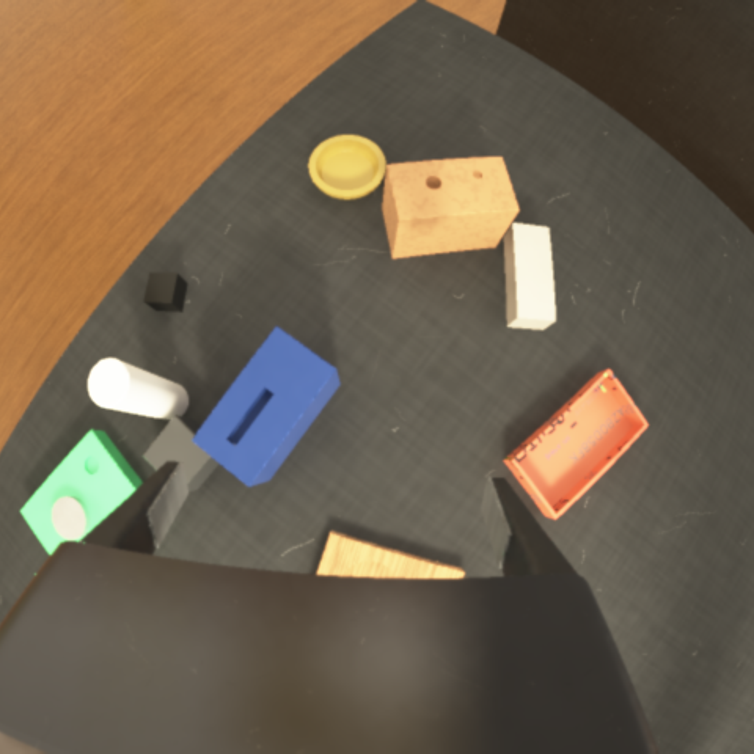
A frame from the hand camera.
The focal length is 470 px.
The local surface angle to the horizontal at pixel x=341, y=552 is 0°.
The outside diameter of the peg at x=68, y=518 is 3 cm.
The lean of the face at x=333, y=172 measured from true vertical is 90°.
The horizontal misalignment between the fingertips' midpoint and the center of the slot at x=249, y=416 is 6 cm.
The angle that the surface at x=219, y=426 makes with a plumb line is 90°.
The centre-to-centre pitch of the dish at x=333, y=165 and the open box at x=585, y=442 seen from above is 25 cm.
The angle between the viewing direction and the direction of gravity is 9°.
